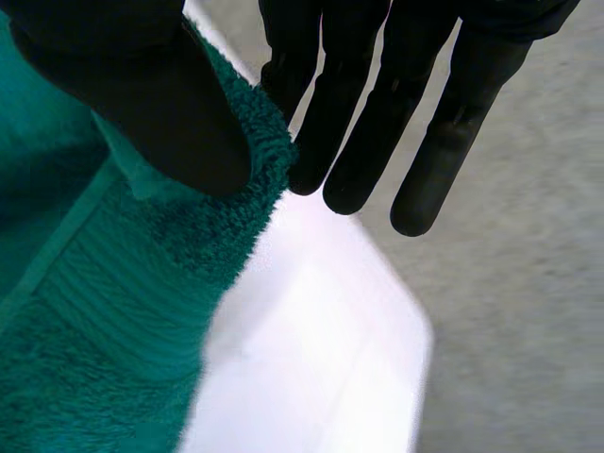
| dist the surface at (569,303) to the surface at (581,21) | 40 centimeters |
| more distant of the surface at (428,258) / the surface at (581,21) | The surface at (428,258) |
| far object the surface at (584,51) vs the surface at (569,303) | The surface at (569,303) |
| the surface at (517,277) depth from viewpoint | 59 centimeters |
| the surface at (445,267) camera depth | 63 centimeters |
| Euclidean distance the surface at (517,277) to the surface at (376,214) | 24 centimeters |
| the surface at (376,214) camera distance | 65 centimeters |
